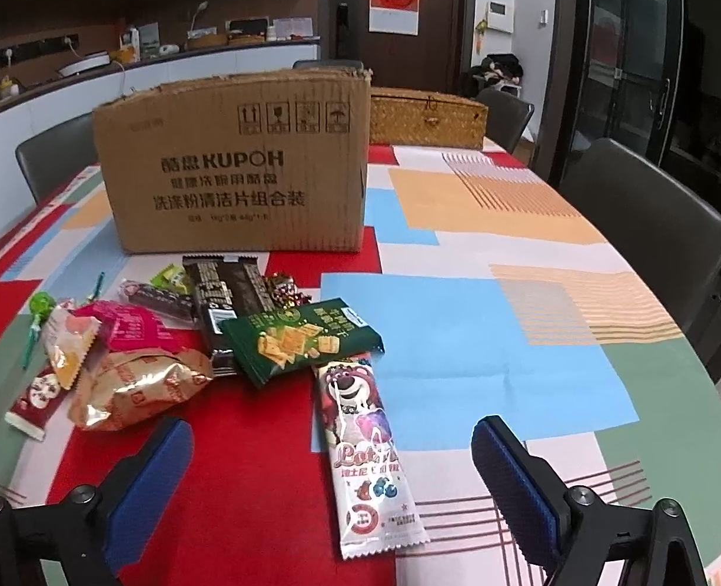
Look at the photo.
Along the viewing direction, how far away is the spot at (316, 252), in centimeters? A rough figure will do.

31 cm.

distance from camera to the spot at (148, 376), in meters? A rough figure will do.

About 0.15 m from the camera.

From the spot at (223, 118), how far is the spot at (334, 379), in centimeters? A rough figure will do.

Around 20 cm, point to point.

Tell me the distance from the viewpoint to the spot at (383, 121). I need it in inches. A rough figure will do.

Looks like 23 in.

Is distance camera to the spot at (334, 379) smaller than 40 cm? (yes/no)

Yes.

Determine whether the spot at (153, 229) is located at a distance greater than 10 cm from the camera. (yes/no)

Yes.

